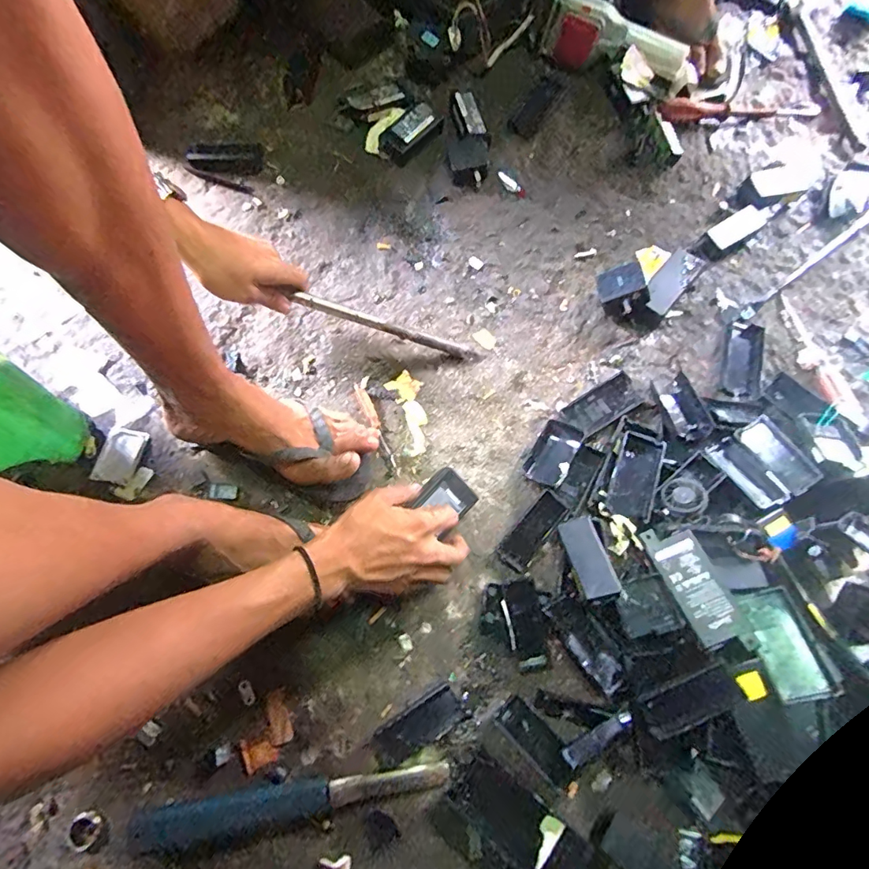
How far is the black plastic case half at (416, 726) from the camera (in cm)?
47.7
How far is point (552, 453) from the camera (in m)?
0.546
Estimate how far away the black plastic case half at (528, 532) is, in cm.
53.1
